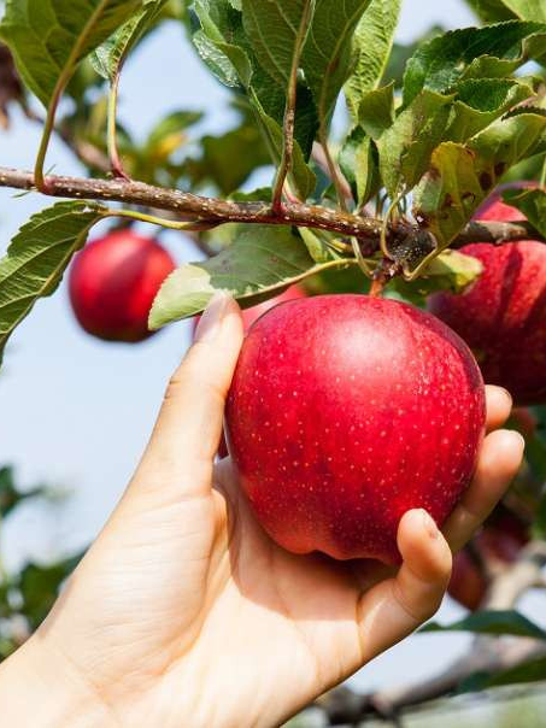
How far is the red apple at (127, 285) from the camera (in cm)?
109.4
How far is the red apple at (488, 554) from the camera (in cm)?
115.3
